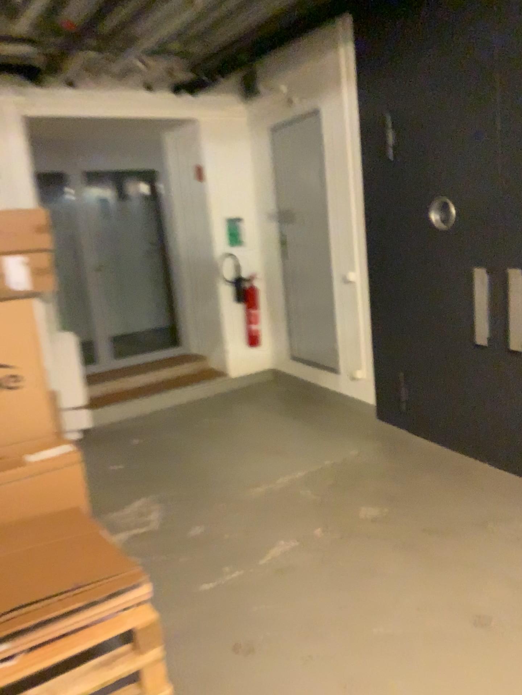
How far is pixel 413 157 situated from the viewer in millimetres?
3791

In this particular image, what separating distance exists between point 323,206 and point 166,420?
2.25m

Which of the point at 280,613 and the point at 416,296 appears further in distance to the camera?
the point at 416,296

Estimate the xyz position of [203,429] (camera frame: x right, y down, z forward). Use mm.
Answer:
(-455, 726, 4734)

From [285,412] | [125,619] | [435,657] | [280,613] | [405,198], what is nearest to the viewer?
[125,619]

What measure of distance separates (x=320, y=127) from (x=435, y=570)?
3.47m

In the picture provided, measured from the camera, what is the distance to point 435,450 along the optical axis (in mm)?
3926

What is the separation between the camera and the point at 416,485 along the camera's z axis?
11.2 ft

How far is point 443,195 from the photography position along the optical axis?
3.60 metres

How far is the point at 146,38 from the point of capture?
3799mm

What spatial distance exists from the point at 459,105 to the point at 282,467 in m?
2.47

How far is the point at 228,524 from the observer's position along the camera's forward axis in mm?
3166

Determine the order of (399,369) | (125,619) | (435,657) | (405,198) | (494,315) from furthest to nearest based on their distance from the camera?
(399,369) > (405,198) > (494,315) > (435,657) > (125,619)

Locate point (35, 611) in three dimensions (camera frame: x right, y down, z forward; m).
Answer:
(-0.57, 0.70, 1.49)

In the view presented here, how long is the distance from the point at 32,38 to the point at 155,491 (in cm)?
320

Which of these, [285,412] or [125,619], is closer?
[125,619]

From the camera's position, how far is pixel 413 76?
3672mm

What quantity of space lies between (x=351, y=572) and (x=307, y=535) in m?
0.40

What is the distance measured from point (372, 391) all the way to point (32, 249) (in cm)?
276

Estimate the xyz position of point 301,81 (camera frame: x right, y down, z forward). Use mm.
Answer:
(341, -2101, 4723)

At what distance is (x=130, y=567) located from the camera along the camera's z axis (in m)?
1.67

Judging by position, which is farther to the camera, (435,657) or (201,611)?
(201,611)

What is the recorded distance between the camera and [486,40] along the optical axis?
314cm
